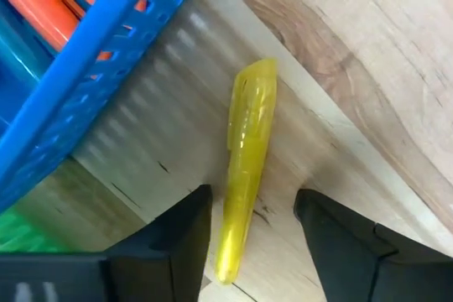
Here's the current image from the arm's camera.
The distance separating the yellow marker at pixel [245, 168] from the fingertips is 1.9 cm.
